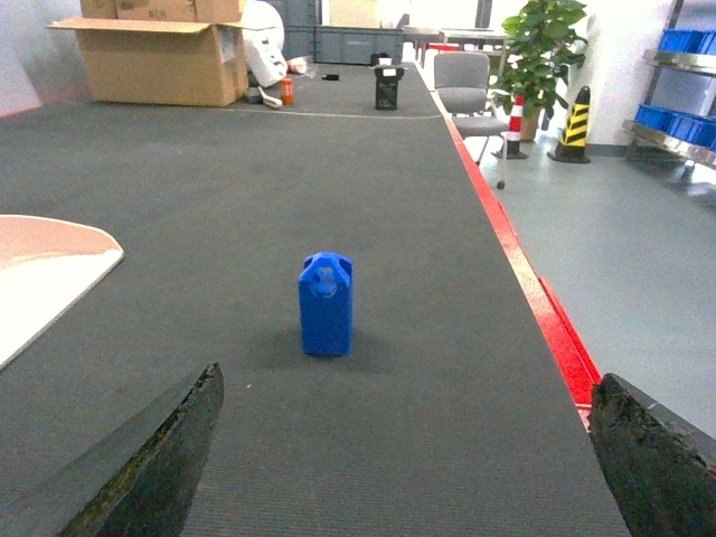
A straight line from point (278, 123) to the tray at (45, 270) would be 35 inches long.
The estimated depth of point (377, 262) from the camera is 24 inches.
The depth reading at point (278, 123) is 51 inches.
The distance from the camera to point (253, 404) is 15 inches.
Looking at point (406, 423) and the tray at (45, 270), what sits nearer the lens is point (406, 423).
